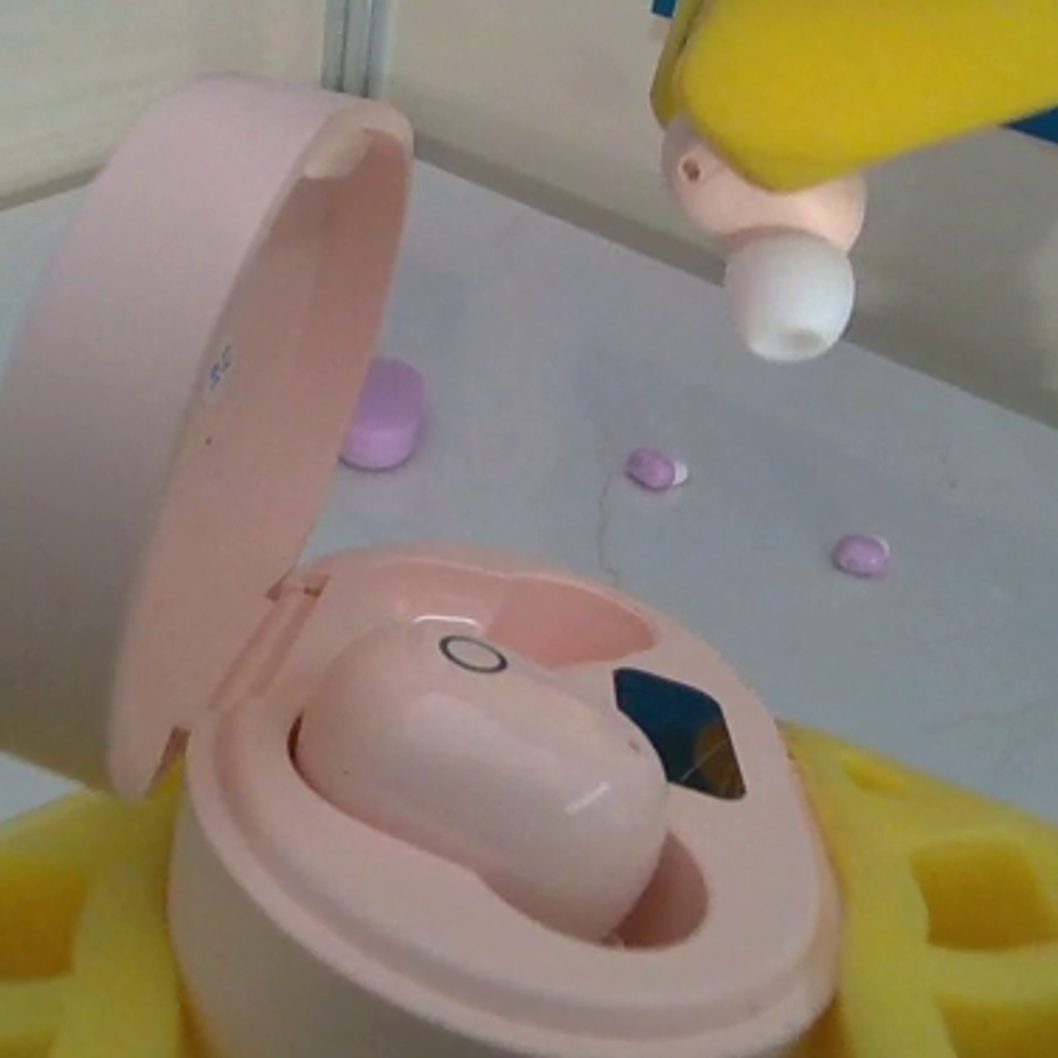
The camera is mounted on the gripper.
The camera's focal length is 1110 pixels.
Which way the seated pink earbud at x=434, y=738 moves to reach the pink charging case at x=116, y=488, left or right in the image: left.
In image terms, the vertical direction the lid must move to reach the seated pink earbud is down.
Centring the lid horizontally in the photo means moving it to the right.
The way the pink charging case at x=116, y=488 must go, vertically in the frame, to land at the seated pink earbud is down.
